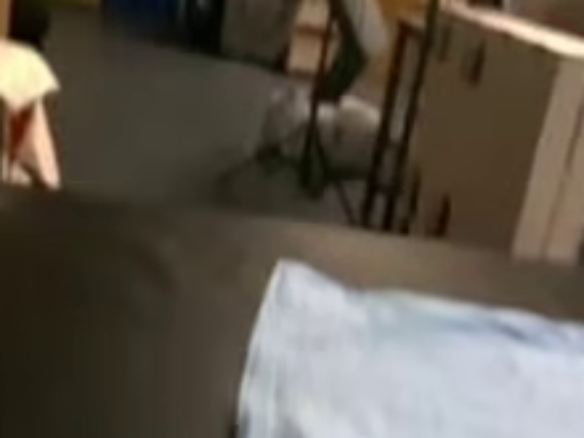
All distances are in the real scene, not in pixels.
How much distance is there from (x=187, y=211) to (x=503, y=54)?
1.076 metres

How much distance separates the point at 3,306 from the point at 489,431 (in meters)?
0.261

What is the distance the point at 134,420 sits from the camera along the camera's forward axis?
0.382m

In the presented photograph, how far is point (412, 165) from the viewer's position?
210.2 centimetres

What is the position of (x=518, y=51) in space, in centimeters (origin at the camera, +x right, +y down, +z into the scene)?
(37.6, -27.4, 152.0)

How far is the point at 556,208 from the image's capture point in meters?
1.416

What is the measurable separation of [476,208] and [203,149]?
2346 mm

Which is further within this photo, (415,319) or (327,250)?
(327,250)

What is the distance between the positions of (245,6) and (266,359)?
5.602 metres

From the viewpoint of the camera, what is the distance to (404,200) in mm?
2131

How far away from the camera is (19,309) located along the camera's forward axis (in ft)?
1.511

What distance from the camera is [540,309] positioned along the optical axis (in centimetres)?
58.6

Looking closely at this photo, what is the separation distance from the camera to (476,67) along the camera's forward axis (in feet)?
5.652

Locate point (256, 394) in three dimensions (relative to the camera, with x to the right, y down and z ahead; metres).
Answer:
(-0.018, 0.085, 0.415)

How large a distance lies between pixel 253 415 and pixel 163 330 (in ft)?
0.301

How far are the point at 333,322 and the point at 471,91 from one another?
130.1 centimetres

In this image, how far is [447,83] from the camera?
1886 millimetres

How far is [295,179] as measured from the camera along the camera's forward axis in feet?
12.026

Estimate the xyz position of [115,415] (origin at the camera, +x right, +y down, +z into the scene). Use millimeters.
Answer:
(-80, 89, 384)
